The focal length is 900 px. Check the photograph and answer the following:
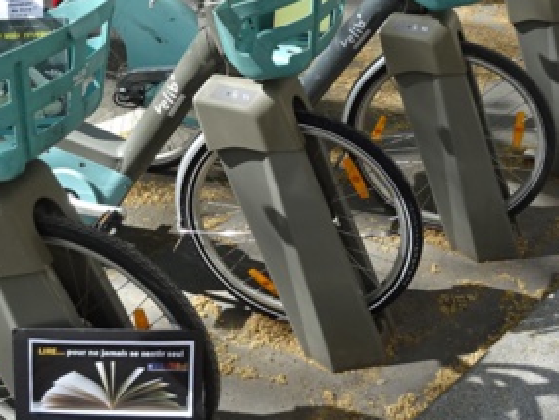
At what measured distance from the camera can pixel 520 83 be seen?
3.65 m

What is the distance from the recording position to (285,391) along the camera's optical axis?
297 centimetres

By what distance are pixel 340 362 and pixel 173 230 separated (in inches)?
46.3

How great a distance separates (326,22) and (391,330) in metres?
1.13

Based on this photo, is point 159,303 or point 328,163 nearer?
point 159,303

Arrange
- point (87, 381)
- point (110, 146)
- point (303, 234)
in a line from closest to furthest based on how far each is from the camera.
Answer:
point (87, 381), point (303, 234), point (110, 146)

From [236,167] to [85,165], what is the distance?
2.84 ft

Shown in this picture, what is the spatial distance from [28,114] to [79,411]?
73 centimetres

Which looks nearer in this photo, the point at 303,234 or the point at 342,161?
the point at 303,234

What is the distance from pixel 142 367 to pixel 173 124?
1.41 metres

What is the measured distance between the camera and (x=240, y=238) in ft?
11.7

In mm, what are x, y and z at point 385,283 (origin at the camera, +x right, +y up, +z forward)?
(381, -264, 3267)

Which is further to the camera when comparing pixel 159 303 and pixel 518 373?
pixel 518 373

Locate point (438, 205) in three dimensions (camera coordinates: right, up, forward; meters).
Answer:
(0.65, 0.02, 3.71)

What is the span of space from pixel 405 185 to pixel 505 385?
730 mm

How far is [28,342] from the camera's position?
218 centimetres

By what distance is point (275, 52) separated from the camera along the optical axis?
280cm

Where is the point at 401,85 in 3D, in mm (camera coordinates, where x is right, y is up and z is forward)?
(471, 484, 3483)

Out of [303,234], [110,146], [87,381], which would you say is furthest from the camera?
[110,146]

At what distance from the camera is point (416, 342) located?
3.22 meters

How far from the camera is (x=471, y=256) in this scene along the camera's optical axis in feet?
12.2

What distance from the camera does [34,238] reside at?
2296 millimetres

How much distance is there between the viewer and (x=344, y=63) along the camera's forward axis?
380cm
